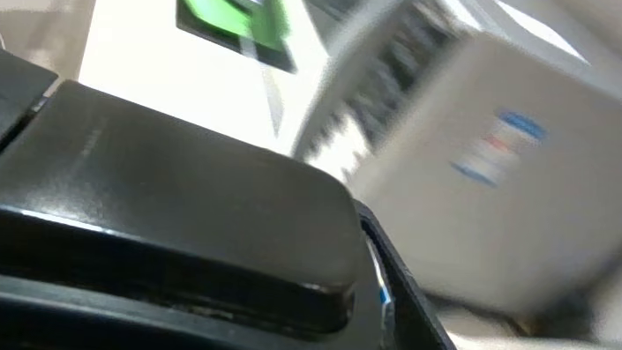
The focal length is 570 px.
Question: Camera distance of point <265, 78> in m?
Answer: Approx. 0.858 metres.

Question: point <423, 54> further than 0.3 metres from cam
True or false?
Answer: True.

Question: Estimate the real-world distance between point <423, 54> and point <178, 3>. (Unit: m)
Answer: Approx. 0.574 metres.

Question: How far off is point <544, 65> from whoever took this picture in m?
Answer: Approx. 0.483 metres.

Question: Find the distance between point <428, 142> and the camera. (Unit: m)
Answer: Approx. 0.507 metres.

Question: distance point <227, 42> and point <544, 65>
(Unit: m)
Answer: Approx. 0.540 metres.

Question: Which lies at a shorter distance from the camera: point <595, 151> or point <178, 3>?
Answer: Point <595, 151>.

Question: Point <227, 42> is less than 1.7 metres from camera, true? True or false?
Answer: True.

